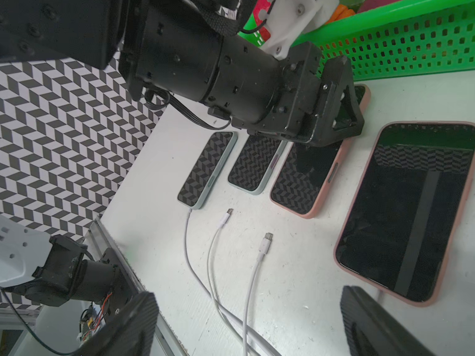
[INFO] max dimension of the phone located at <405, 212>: 148 millimetres
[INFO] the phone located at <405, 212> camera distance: 171 millimetres
